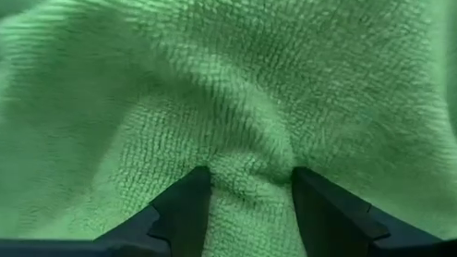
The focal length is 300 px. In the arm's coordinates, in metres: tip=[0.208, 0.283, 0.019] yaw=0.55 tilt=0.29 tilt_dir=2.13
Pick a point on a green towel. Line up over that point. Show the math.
Green towel: pixel (234, 71)
Where the gripper would land: (255, 182)
Offset right in the picture ≈ -0.007 m
Offset up in the picture ≈ 0.038 m
Picture right, in the arm's axes = (cos(yaw), sin(yaw)) = (cos(0.55), sin(0.55)) = (0.853, 0.523)
Picture up, in the arm's axes = (-sin(yaw), cos(yaw)) = (-0.523, 0.853)
Move = offset right × picture right + offset up × picture up = -0.007 × (0.853, 0.523) + 0.038 × (-0.523, 0.853) = (-0.026, 0.029) m
New position = tip + move = (0.208, 0.283) + (-0.026, 0.029) = (0.182, 0.312) m
Length of the move = √((-0.026)² + 0.029²) = 0.039 m
Lined up already (within 0.02 m)? 0.039 ≥ 0.02, so no
